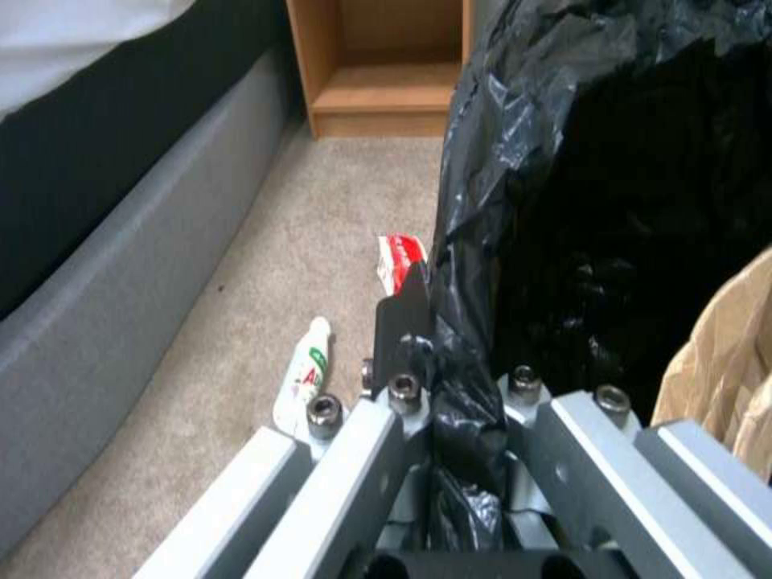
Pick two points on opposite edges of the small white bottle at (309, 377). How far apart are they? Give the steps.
Real span ≈ 4.8 cm
Opposite edges: (287, 369), (323, 382)
Span in the image = √((323 - 287)² + (382 - 369)²) = 38 px
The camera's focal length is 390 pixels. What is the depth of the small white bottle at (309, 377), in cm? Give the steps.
Depth = focal length · real span / span in the image = 390 · 4.8 / 38 = 49.3 cm
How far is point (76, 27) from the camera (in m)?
0.432
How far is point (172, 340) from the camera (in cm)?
63.3
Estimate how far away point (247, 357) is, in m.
0.602
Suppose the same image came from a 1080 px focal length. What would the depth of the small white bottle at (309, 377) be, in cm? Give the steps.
Depth = focal length · real span / span in the image = 1080 · 4.8 / 38 = 136.4 cm
